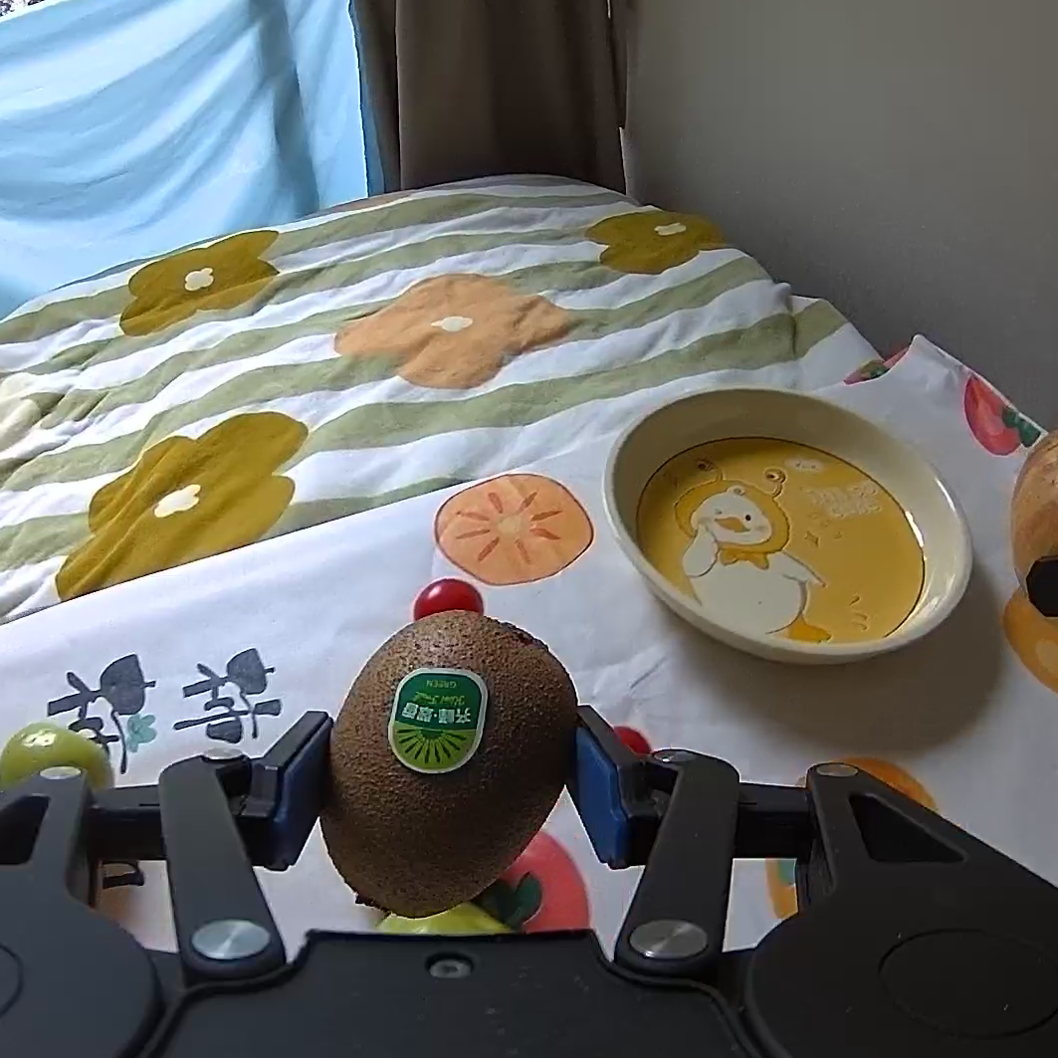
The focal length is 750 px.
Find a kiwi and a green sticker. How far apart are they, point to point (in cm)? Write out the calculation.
Kiwi: pixel (421, 831), depth: about 12.4 cm
Green sticker: pixel (438, 710), depth: about 12.8 cm
Gap in the image plane: about 2.1 cm
Depth gap = 12.8 - 12.4 = 0.4 cm
Distance = sqrt(gap in the image plane^2 + depth gap^2) = sqrt(2.1^2 + 0.4^2) = 2.1 cm
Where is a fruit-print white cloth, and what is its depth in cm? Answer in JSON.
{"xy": [1040, 763], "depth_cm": 25.7}
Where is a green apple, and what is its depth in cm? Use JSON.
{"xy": [40, 745], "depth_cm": 26.7}
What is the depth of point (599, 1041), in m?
0.050
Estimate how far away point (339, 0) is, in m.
1.201
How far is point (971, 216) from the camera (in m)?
0.716
